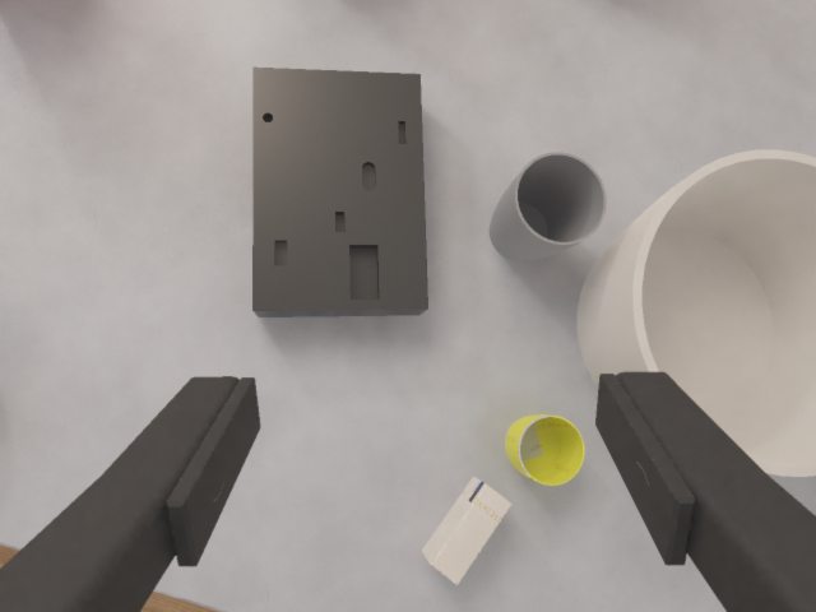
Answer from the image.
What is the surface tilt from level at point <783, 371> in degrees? 80
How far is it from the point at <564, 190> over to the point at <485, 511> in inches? 8.0
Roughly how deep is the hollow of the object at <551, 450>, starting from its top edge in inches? 1.2
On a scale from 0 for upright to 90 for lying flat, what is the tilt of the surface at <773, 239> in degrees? 9
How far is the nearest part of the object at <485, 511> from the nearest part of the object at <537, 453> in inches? 0.7
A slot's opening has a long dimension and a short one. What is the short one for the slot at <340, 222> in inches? 0.2
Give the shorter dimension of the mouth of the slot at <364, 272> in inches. 0.7
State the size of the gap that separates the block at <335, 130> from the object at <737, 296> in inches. 4.0
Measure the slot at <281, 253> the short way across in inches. 0.3
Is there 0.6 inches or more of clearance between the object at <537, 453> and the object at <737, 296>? Yes.
